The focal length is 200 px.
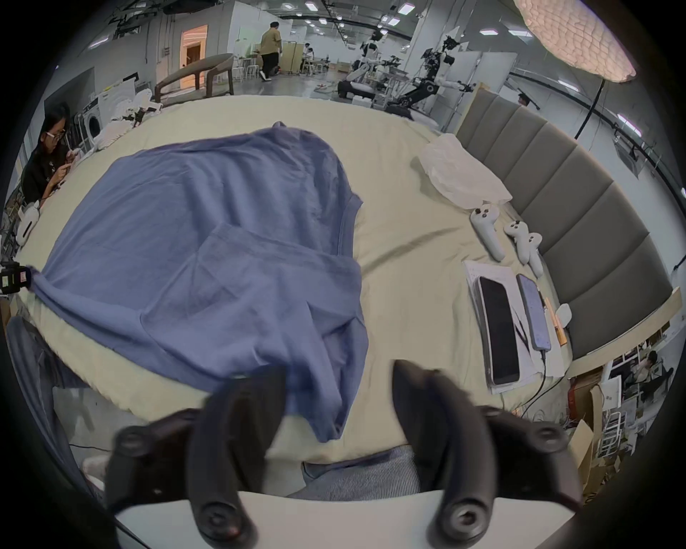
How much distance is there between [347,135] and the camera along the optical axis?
46.4 cm

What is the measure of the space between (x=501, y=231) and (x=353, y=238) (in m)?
0.418

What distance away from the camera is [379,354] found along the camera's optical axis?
0.629ft

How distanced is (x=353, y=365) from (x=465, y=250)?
0.917 ft

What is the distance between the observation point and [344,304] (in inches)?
7.89

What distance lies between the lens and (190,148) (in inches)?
11.99

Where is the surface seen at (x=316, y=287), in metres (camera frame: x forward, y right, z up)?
(0.202, -0.027, -0.013)

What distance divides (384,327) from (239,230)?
0.651 ft

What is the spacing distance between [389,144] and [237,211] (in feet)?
1.537

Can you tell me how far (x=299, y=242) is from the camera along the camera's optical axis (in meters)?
0.240

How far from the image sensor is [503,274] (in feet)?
1.004

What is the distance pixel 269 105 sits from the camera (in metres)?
0.545

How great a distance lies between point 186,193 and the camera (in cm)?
24.5

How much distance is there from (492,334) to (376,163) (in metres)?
0.395

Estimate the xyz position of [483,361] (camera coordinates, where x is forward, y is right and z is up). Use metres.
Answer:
(0.209, 0.183, -0.112)

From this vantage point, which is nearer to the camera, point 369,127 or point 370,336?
point 370,336

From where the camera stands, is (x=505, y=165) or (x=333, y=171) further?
(x=505, y=165)

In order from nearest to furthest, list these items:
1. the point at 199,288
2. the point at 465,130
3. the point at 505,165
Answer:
the point at 199,288 < the point at 505,165 < the point at 465,130

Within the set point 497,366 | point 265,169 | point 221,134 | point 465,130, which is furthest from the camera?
point 465,130

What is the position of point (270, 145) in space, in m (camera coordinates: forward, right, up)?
(0.321, -0.139, 0.247)

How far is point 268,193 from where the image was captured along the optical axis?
0.278 metres

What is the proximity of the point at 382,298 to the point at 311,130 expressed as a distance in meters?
0.479

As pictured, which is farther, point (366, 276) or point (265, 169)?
point (265, 169)
